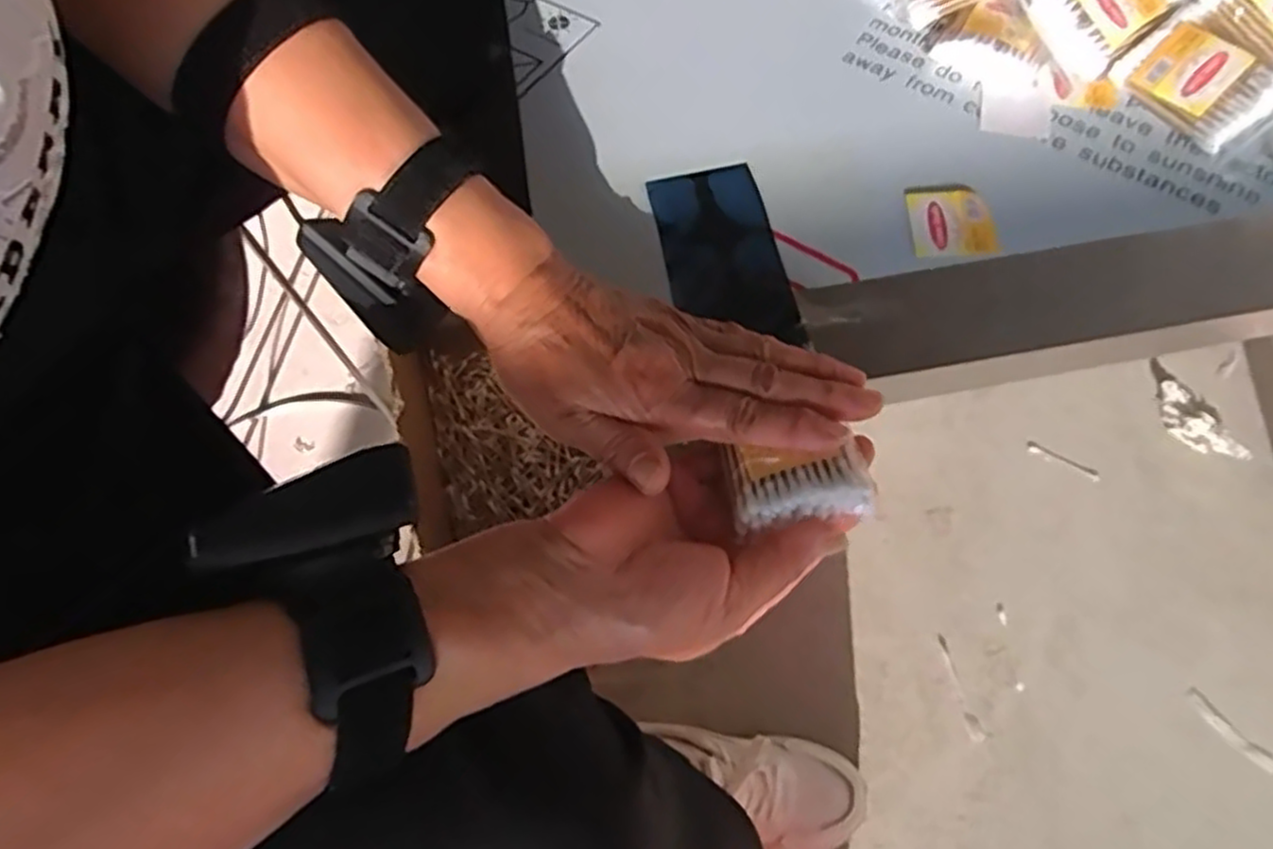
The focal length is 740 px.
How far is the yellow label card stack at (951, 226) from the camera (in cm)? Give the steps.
Edges: (908, 220), (994, 220)
Actual size: about 4.6 cm
Apparent size = 994 - 908 = 86 px
Depth = focal length * actual size / apparent size = 740 * 4.6 / 86 = 39.6 cm
